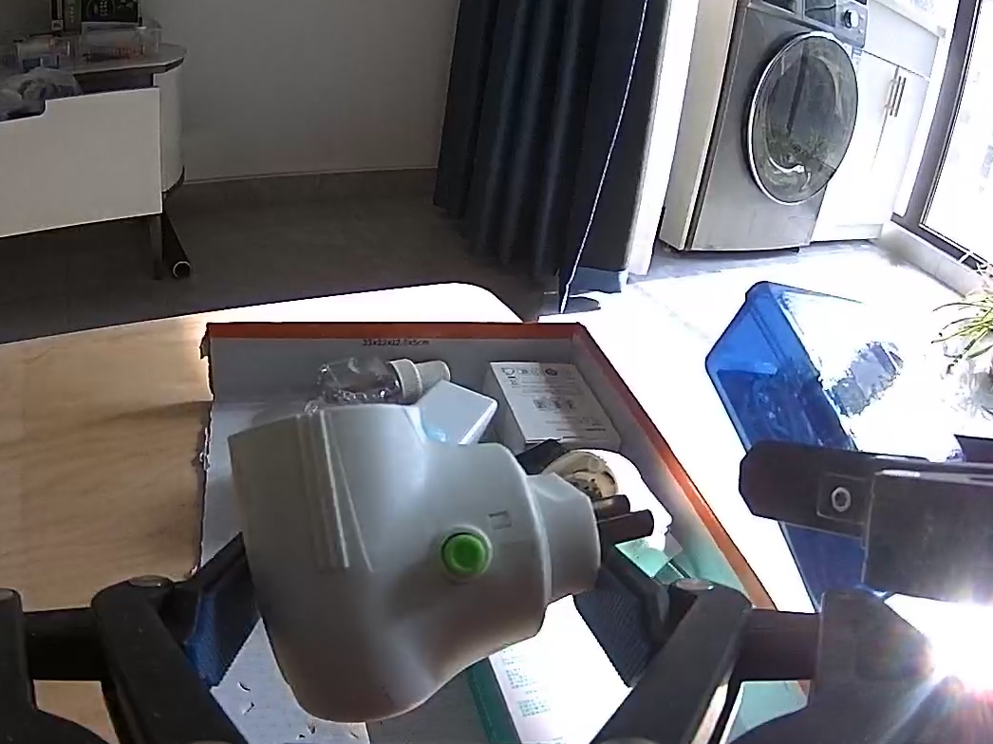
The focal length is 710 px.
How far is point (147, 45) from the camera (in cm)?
116.7
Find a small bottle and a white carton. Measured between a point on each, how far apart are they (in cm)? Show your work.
Small bottle: at (360, 378), depth ≈ 41.7 cm
White carton: at (550, 403), depth ≈ 39.8 cm
Offset in the image plane ≈ 11.0 cm
Depth offset = 41.7 - 39.8 = 1.9 cm
Straight-line distance = sqrt(offset in the image plane^2 + depth offset^2) = sqrt(11.0^2 + 1.9^2) = 11.2 cm
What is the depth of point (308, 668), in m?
0.112
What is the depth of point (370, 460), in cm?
11.5
